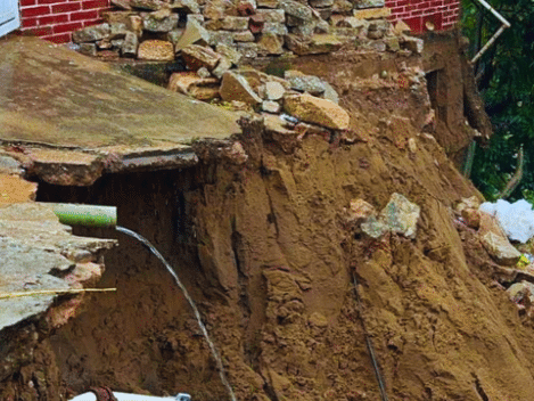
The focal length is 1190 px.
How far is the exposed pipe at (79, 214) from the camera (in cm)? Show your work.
Opposite edges: (43, 204), (116, 209)
Real span ~ 31.9 cm
Span in the image = sqrt((116 - 43)**2 + (209 - 204)**2) = 73 px
Distance = focal length * real span / span in the image = 1190 * 31.9 / 73 = 520.0 cm
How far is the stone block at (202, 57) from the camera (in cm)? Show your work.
Opposite edges: (179, 55), (221, 58)
Real span ~ 26.7 cm
Span in the image = sqrt((221 - 179)**2 + (58 - 55)**2) = 42 px
Distance = focal length * real span / span in the image = 1190 * 26.7 / 42 = 756.5 cm
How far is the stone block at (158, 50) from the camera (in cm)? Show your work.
Opposite edges: (137, 50), (175, 53)
Real span ~ 24.5 cm
Span in the image = sqrt((175 - 137)**2 + (53 - 50)**2) = 38 px
Distance = focal length * real span / span in the image = 1190 * 24.5 / 38 = 767.2 cm
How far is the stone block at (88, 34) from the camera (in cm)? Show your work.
Opposite edges: (71, 38), (110, 30)
Real span ~ 25.5 cm
Span in the image = sqrt((110 - 71)**2 + (38 - 30)**2) = 40 px
Distance = focal length * real span / span in the image = 1190 * 25.5 / 40 = 758.6 cm
